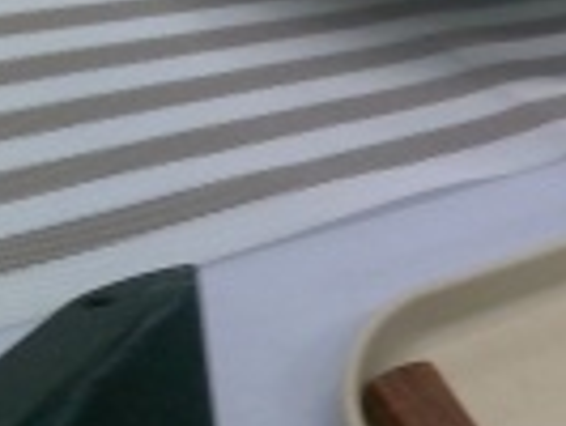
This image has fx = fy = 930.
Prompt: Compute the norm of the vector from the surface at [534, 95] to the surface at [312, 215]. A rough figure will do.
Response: 4 inches

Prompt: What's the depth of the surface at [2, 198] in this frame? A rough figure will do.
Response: 9 inches

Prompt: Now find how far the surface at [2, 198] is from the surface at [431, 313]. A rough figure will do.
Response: 4 inches

